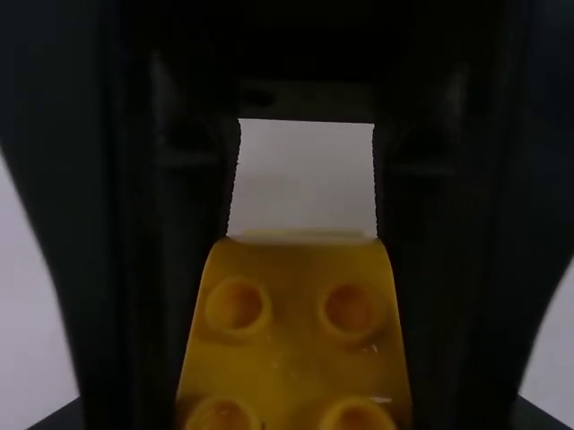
[INFO] the point at x=325, y=156 distance from lens: 161 mm
[INFO] the point at x=287, y=227 depth estimate: 138 mm
[INFO] the point at x=552, y=360 z distance from camera: 104 mm
[INFO] range to the point at x=304, y=185: 150 mm
[INFO] the point at x=537, y=364 distance to camera: 104 mm
